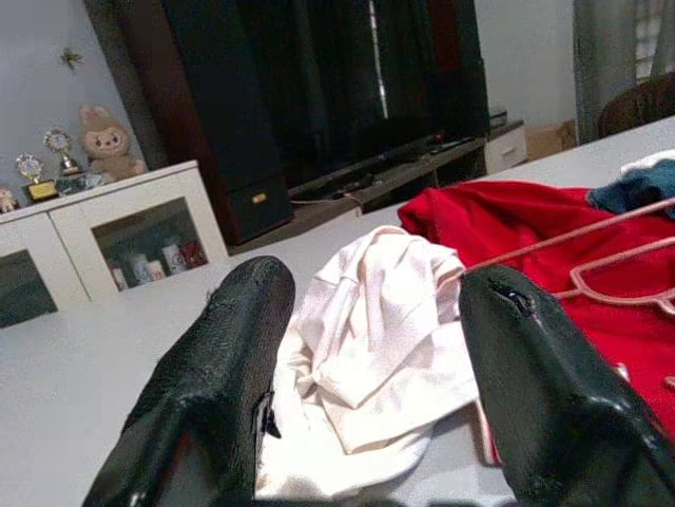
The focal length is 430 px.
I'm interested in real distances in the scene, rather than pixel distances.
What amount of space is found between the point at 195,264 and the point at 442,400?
1075 millimetres

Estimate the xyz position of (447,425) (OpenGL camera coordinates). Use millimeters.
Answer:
(64, -102, -258)

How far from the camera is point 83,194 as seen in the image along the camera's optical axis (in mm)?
977

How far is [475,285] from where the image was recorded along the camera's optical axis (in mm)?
89

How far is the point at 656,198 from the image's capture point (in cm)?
42.2

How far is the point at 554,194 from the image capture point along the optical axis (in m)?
0.548

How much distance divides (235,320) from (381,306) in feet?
0.727

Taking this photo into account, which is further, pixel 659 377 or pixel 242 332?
pixel 659 377

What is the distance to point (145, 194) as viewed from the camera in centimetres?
106.9

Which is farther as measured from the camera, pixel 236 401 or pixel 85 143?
pixel 85 143

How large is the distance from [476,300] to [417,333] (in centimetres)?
19.3

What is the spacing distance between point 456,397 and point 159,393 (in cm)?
23.0

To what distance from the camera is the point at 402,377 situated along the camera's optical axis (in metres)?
0.279

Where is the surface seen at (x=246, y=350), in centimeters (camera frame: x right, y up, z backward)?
(-1.5, -1.5, -6.8)

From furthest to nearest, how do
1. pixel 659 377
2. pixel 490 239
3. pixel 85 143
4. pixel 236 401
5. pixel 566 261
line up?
pixel 85 143 → pixel 490 239 → pixel 566 261 → pixel 659 377 → pixel 236 401

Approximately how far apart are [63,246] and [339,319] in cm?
90.8

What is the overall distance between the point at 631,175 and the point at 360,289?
0.348 meters

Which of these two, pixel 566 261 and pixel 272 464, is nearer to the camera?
pixel 272 464

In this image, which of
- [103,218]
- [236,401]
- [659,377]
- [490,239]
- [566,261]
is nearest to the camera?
[236,401]

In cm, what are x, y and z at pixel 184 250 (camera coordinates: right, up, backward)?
(-44.9, 1.4, -120.8)

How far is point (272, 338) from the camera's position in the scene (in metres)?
0.086

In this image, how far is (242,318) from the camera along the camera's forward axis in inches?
2.84

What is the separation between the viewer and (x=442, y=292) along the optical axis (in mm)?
305
